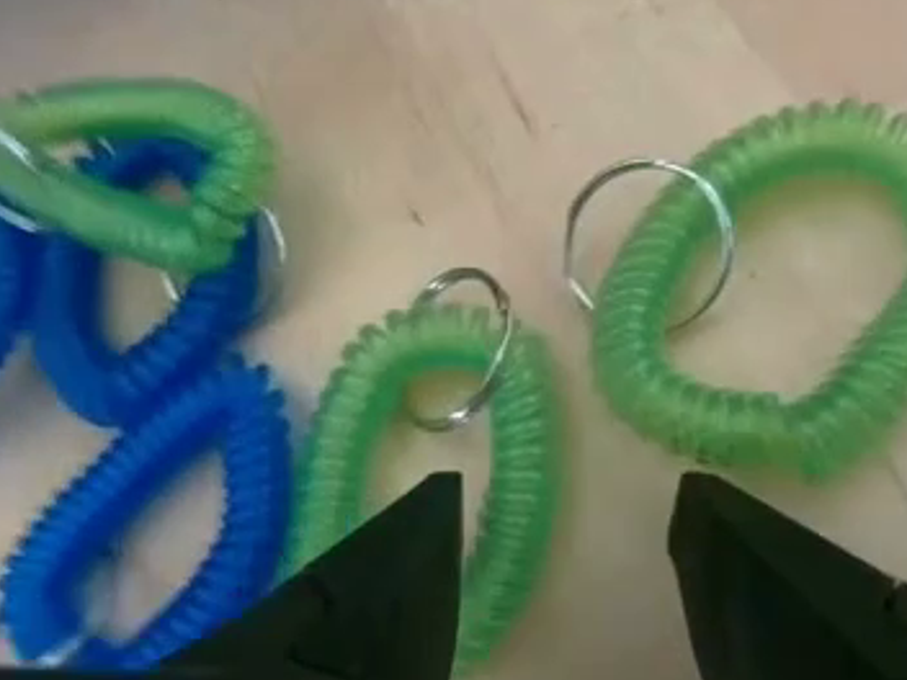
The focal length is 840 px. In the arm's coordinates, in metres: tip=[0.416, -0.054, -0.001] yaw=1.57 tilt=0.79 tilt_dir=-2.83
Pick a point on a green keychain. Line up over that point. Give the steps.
Green keychain: pixel (521, 470)
Spot straight below the gripper: (582, 522)
Offset right in the picture ≈ -0.007 m
Offset up in the picture ≈ 0.007 m
Picture right, in the arm's axes = (cos(yaw), sin(yaw)) = (cos(1.57), sin(1.57)) = (0.001, 1.000)
Picture up, in the arm's axes = (-sin(yaw), cos(yaw)) = (-1.000, 0.001)
Move = offset right * picture right + offset up * picture up = -0.007 * (0.001, 1.000) + 0.007 * (-1.000, 0.001) = (-0.007, -0.007) m
New position = tip + move = (0.416, -0.054) + (-0.007, -0.007) = (0.409, -0.061) m
Distance to move = sqrt((-0.007)^2 + (-0.007)^2) = 0.010 m
Already lined up (within 0.02 m)? 0.010 < 0.02, so yes
